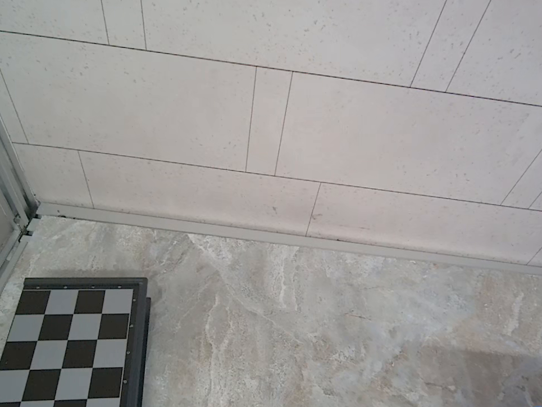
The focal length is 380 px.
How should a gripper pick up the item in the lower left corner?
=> Grip its raised edge and keep it level
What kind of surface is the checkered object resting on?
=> A marbled, stone-look surface
Let me know the depth of the chessboard at 61,386. (Unit: millimetres)
=> 304 mm
From the chessboard at 61,386, how far is the spot at 364,271, in millimetres?
=> 355 mm
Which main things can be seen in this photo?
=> A chessboard, a marbled surface, a panelled wall
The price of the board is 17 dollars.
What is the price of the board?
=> The board's price is 17 dollars.
